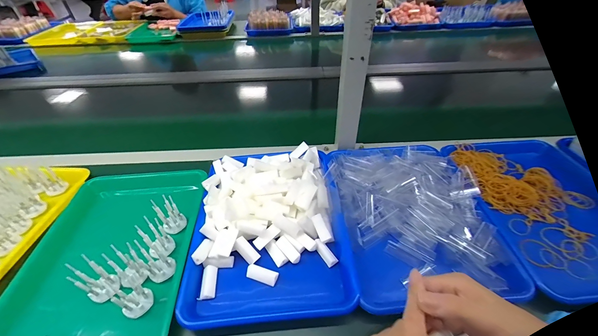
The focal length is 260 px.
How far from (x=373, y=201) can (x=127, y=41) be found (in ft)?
4.496

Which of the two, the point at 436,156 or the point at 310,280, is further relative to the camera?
the point at 436,156

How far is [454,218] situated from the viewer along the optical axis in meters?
0.424

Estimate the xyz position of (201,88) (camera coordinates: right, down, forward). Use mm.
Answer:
(-669, -542, 1777)

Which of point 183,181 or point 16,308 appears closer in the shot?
point 16,308

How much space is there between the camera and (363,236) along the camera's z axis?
0.430 metres

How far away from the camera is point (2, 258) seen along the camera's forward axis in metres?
0.417

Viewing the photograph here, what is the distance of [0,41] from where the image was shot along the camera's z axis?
1179 millimetres

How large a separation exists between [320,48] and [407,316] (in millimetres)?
1235

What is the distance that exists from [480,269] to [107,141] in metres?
1.219

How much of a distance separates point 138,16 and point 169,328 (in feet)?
5.098

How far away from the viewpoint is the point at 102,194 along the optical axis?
50.7 centimetres

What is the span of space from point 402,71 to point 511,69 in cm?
37.4

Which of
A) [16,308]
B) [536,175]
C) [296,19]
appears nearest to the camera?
[16,308]

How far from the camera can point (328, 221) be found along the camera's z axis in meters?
0.441

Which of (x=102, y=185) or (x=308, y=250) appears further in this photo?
(x=102, y=185)

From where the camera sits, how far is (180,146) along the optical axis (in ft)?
3.816

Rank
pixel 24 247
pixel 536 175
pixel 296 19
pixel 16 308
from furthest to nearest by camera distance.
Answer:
pixel 296 19 > pixel 536 175 > pixel 24 247 > pixel 16 308

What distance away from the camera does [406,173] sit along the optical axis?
0.462 m

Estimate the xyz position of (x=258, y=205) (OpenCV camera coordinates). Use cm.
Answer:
(-7.0, 6.5, 45.4)

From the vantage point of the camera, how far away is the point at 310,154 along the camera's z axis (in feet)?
1.765

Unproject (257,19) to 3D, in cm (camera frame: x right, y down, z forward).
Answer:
(-19.2, -68.6, 120.5)

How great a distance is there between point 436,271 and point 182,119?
3.624 feet
